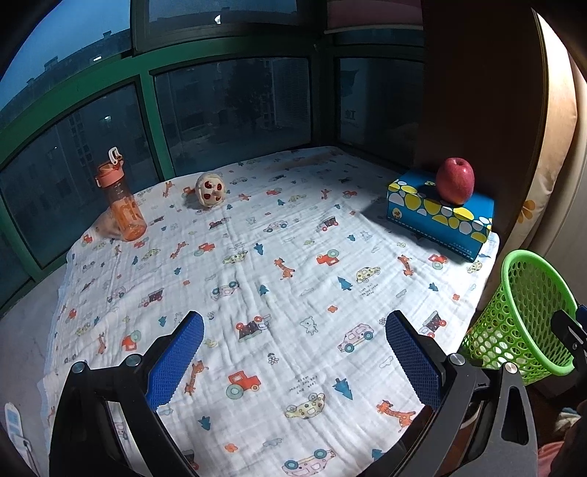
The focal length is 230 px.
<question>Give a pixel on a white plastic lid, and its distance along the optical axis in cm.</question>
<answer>can't see any white plastic lid</answer>
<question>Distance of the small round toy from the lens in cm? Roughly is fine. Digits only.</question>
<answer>52</answer>
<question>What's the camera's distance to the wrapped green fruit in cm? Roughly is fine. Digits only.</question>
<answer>no wrapped green fruit in this image</answer>
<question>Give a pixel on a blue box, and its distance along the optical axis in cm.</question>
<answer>(436, 216), 35cm</answer>
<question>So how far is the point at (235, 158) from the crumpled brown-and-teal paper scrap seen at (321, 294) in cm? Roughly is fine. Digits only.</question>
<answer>crumpled brown-and-teal paper scrap not found</answer>
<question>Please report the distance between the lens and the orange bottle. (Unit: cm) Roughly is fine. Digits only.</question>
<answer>42</answer>
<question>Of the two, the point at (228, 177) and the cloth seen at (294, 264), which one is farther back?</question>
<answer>point at (228, 177)</answer>
